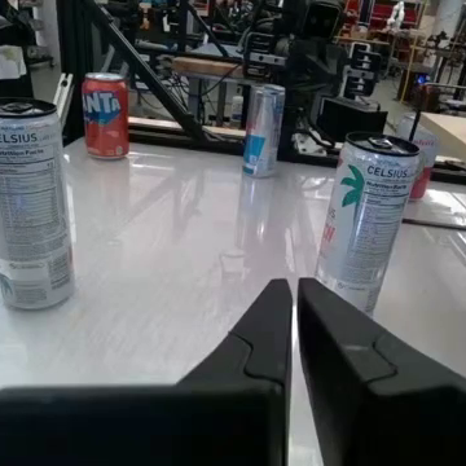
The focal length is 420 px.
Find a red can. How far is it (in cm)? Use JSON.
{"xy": [105, 88], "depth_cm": 60.1}
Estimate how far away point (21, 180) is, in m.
0.278
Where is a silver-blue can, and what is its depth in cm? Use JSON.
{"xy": [267, 95], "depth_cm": 60.9}
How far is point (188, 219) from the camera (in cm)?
50.9
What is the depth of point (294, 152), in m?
0.748
